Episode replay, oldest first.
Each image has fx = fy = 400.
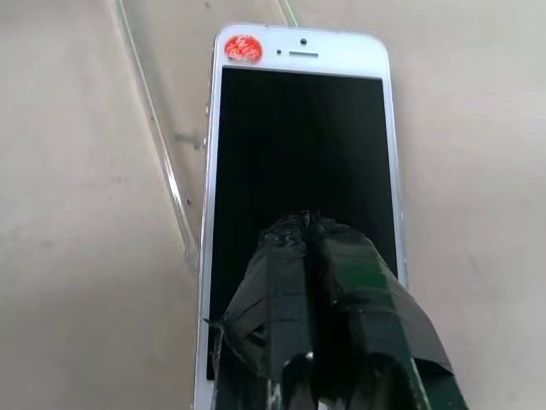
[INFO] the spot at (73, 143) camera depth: 12.8cm
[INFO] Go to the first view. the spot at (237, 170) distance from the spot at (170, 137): 2.7cm
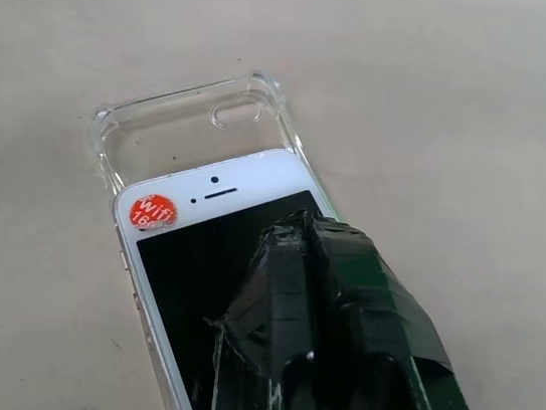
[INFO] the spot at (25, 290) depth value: 10.8cm
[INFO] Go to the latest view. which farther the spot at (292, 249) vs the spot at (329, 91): the spot at (329, 91)
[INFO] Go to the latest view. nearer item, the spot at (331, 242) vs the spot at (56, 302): the spot at (331, 242)
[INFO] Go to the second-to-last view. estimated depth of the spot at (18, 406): 10.4cm
